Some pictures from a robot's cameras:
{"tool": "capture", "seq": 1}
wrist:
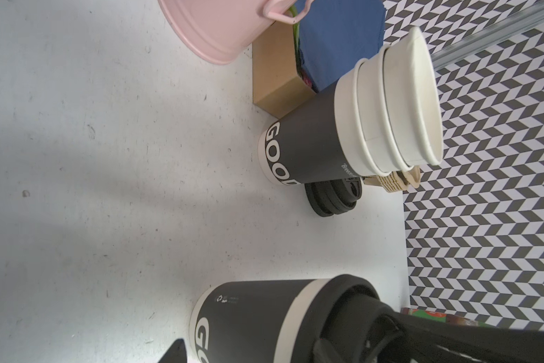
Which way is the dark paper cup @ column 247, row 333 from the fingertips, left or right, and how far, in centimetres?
right by 0.4 centimeters
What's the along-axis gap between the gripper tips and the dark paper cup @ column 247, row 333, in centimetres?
2.4 centimeters
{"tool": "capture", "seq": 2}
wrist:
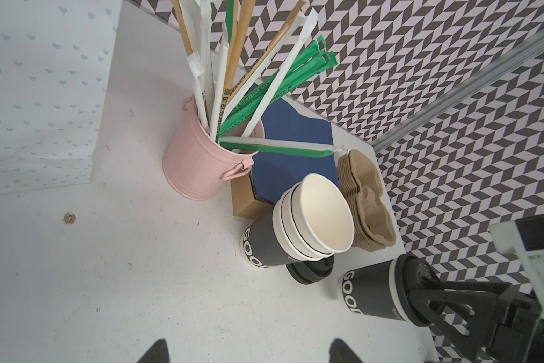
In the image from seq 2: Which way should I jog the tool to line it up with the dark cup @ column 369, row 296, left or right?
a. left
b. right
b. right
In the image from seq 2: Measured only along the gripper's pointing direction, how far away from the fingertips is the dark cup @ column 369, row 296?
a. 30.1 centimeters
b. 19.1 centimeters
b. 19.1 centimeters
